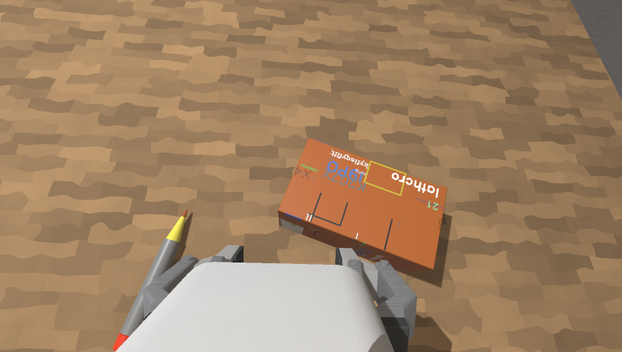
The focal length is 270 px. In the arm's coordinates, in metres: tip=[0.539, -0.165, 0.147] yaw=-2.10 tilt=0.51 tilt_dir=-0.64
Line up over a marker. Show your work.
Marker: at (154, 273)
Spot straight below the gripper: (288, 271)
Offset right in the image ~ -0.137 m
Offset up in the image ~ -0.006 m
Image right, in the arm's axes = (cos(yaw), sin(yaw)) = (cos(-2.10), sin(-2.10)) = (-0.505, -0.863)
Image up, in the arm's axes = (-sin(yaw), cos(yaw)) = (0.863, -0.505)
Move = offset right * image right + offset up * image up = -0.137 * (-0.505, -0.863) + (-0.006) * (0.863, -0.505) = (0.064, 0.121) m
Goal = tip + move = (0.539, -0.165) + (0.064, 0.121) = (0.603, -0.044) m
Length of the move = sqrt(0.064**2 + 0.121**2) = 0.137 m
Lined up already (within 0.02 m)? 0.137 >= 0.02, so no
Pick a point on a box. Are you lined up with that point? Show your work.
Box: at (364, 207)
Spot straight below the gripper: (288, 271)
Offset right in the image ~ 0.071 m
Offset up in the image ~ 0.058 m
Image right, in the arm's axes = (cos(yaw), sin(yaw)) = (cos(-2.10), sin(-2.10)) = (-0.505, -0.863)
Image up, in the arm's axes = (-sin(yaw), cos(yaw)) = (0.863, -0.505)
Move = offset right * image right + offset up * image up = 0.071 * (-0.505, -0.863) + 0.058 * (0.863, -0.505) = (0.014, -0.091) m
Goal = tip + move = (0.539, -0.165) + (0.014, -0.091) = (0.553, -0.256) m
Length of the move = sqrt(0.014**2 + (-0.091)**2) = 0.092 m
Lined up (within 0.02 m)? 0.092 >= 0.02, so no
